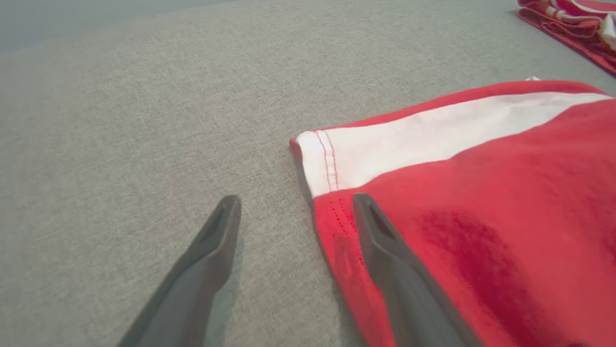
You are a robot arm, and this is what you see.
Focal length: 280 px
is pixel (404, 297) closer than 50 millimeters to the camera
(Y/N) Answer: N.
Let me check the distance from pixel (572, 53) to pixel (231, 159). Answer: 380 millimeters.
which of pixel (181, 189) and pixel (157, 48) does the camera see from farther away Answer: Pixel (157, 48).
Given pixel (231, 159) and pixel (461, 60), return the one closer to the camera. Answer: Pixel (231, 159).
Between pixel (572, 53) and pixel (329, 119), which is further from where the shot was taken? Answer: Pixel (572, 53).
